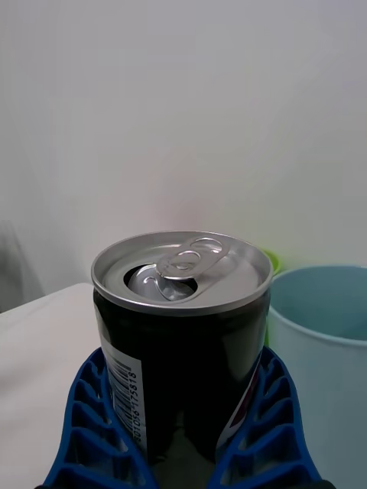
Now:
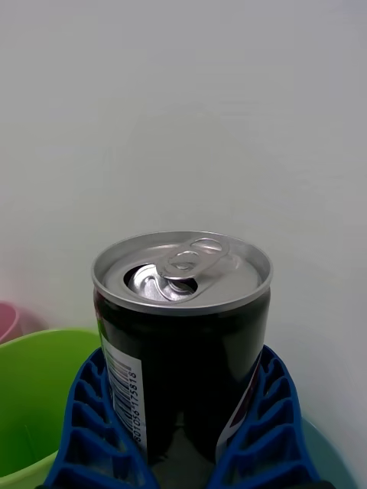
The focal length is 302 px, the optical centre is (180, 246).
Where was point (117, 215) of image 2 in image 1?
[277, 163]
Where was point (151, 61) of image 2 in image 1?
[316, 61]
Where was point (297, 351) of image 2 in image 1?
out of view
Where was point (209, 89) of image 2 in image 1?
[356, 74]
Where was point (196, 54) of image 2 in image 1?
[349, 54]
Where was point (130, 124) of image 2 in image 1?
[295, 102]
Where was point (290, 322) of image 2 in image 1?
out of view
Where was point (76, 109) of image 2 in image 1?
[256, 95]
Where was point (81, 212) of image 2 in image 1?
[249, 164]
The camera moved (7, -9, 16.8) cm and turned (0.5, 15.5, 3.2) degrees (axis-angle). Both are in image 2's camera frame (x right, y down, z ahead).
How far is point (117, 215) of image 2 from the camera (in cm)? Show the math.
In image 1: (277, 163)
Lens distortion: small
With the camera's turn undone = (277, 163) rotated by (-0.5, -15.5, -3.2) degrees = (188, 167)
Shift in x = 188 - 117 = 71 px
Pixels from centre = 188 - 180 = 8 px
Depth = (focal length · move right - pixels from centre · move ahead) / shift = (302 · 7 - 8 · 16.8) / 71 = (2114 - 134.4) / 71 = 1979.6 / 71 = 27.9 cm
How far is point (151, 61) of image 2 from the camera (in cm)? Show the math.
In image 1: (316, 61)
Lens distortion: too large to triangulate
Depth ≈ 21.7 cm
